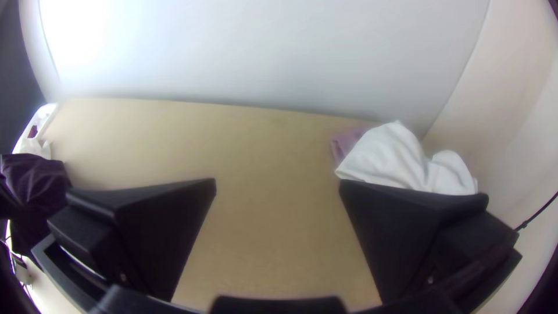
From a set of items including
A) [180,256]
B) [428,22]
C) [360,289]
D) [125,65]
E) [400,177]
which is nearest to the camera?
[180,256]

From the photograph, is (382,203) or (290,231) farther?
(290,231)

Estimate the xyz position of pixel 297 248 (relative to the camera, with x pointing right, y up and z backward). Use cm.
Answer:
(2.7, -17.8, -27.4)

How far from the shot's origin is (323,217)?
313 millimetres

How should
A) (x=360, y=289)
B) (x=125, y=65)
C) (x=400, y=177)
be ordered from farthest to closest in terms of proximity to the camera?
1. (x=125, y=65)
2. (x=400, y=177)
3. (x=360, y=289)

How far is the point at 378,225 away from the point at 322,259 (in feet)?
0.825

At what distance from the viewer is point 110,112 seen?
43.2cm

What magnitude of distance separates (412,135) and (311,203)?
0.253 metres

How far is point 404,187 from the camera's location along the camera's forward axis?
28.0 centimetres

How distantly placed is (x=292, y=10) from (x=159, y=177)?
46.6 cm

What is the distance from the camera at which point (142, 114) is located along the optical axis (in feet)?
1.440

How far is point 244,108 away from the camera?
1.576 ft

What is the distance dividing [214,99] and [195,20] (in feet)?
0.857

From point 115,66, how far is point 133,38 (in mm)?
162

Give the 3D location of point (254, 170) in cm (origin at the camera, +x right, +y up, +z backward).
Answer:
(-4.7, -6.9, -36.6)

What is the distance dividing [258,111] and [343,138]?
0.209m

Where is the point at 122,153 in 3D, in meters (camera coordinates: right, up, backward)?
(-0.356, -0.046, -0.349)

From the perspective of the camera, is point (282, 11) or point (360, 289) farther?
point (282, 11)

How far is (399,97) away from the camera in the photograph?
566 mm

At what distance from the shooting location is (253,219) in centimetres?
30.2

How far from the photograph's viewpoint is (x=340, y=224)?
30.5 centimetres

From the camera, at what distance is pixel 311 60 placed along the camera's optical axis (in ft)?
1.648

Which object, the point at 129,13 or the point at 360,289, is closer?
the point at 360,289
